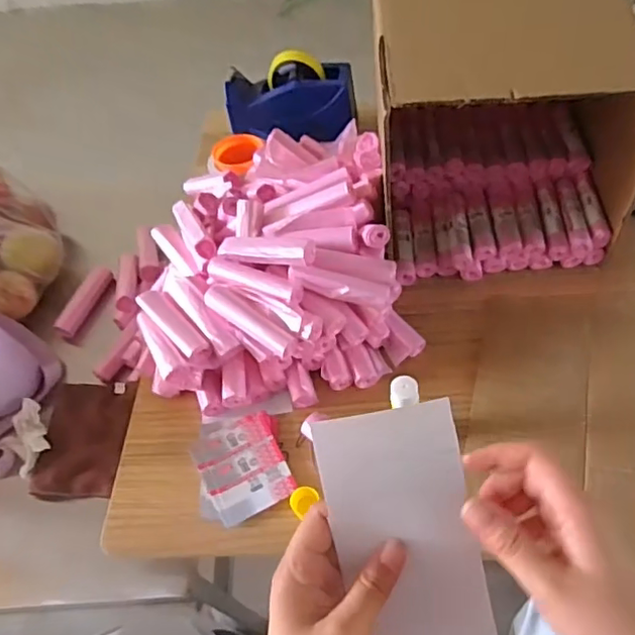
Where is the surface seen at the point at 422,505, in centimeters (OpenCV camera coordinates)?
(6.1, 10.9, 31.7)

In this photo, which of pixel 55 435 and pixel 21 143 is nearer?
pixel 55 435

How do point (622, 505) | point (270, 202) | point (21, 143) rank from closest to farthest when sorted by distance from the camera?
point (622, 505) < point (270, 202) < point (21, 143)

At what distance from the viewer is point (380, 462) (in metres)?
0.312

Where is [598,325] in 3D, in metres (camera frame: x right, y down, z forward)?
(0.363, 0.013, 0.707)

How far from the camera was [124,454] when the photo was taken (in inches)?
27.56

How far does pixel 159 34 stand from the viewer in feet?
8.125

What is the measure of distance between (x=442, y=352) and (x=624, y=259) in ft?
0.986

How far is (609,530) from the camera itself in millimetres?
548

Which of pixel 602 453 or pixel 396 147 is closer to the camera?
pixel 602 453

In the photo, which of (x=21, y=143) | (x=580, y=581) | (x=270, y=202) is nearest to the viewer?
(x=580, y=581)

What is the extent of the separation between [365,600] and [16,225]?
0.820 meters

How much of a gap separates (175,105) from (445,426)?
2.522m

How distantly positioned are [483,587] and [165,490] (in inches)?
17.20

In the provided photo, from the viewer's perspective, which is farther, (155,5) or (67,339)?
(155,5)

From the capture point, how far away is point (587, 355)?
26.60 inches

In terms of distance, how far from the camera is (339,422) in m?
0.303

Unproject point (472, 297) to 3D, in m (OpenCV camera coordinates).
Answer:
(0.212, -0.023, 0.760)

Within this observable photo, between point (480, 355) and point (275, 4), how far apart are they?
79.56 inches

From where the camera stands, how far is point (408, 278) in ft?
2.527

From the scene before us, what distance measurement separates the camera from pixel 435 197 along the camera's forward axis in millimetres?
833

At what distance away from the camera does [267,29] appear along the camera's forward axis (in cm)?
239.7

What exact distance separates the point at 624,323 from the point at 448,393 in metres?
0.252
